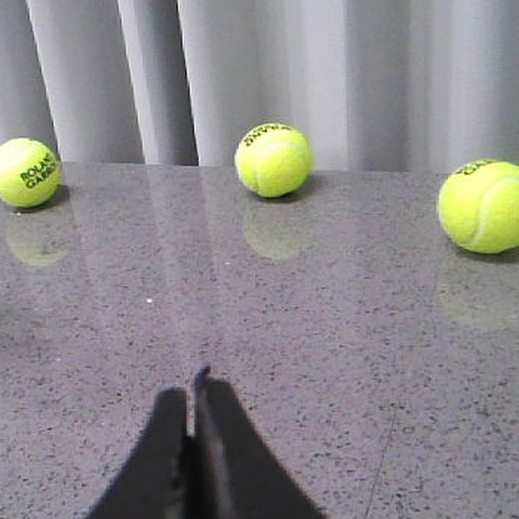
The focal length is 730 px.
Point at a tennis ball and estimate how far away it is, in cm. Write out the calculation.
Position in the image: (491, 200)
Edge pixels: (490, 160), (490, 252)
Span in pixels = 252 − 160 = 92 px
Real span ≈ 6.3 cm
Depth = focal length × real span ÷ span in pixels = 730 × 6.3 ÷ 92 = 50.0 cm
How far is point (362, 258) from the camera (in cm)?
54.6
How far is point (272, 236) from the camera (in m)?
0.60
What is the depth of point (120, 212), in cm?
68.6
